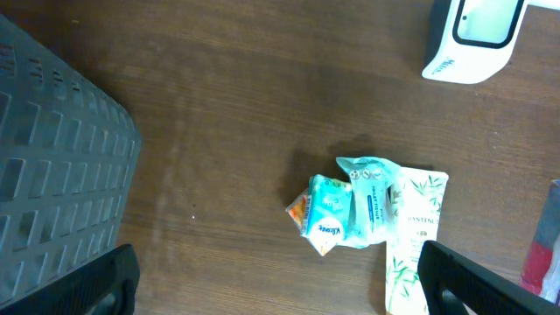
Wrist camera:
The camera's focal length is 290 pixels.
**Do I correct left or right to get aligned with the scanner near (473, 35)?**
Right.

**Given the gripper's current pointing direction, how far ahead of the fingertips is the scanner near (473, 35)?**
304 millimeters.

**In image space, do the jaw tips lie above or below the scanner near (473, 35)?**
Below.

